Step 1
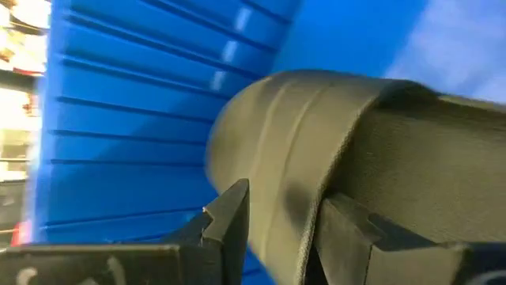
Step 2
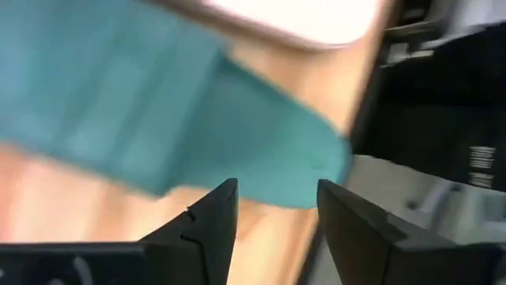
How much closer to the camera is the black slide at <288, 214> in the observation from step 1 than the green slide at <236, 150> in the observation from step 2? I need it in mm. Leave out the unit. 93
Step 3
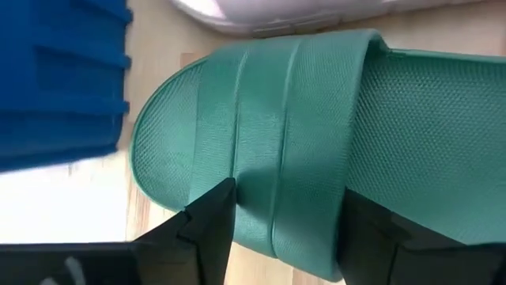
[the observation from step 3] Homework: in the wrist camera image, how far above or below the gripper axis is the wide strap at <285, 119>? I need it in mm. up: 31
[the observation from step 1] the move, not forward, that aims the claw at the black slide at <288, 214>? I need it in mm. right: 3 and down: 5
